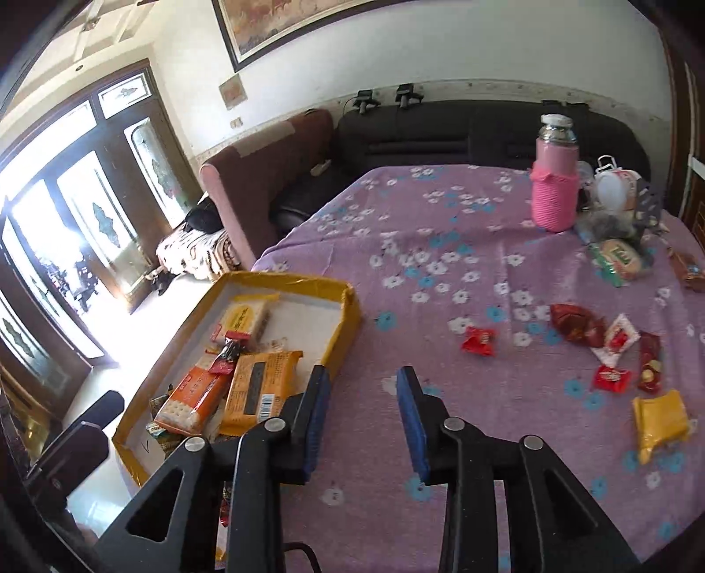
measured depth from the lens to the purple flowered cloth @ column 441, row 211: 18.2 inches
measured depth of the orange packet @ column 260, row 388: 9.7 inches
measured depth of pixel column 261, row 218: 54.5 inches
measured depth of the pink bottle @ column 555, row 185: 11.6 inches
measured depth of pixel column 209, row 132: 84.8 inches
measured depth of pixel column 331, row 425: 9.4 inches
